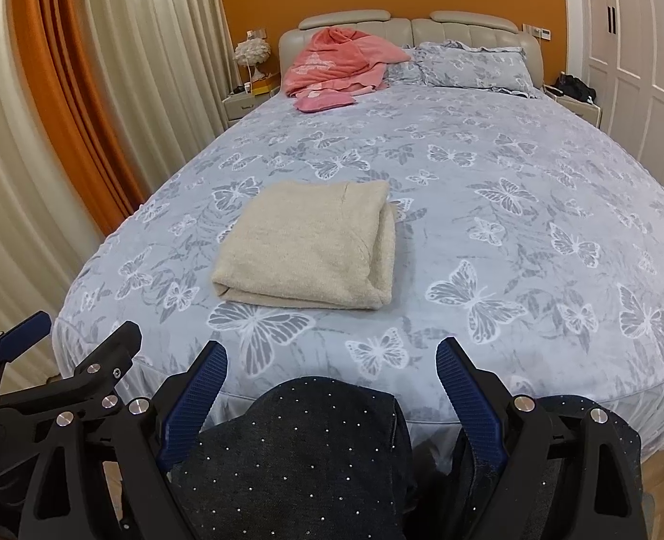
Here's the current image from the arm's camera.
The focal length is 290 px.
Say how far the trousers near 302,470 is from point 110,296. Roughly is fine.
53 cm

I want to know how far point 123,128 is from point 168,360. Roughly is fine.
139 cm

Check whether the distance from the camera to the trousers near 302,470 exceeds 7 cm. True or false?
True

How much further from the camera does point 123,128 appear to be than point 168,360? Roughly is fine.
73 cm

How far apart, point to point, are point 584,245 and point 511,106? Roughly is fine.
97 cm

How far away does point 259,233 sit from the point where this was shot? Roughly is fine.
40 cm

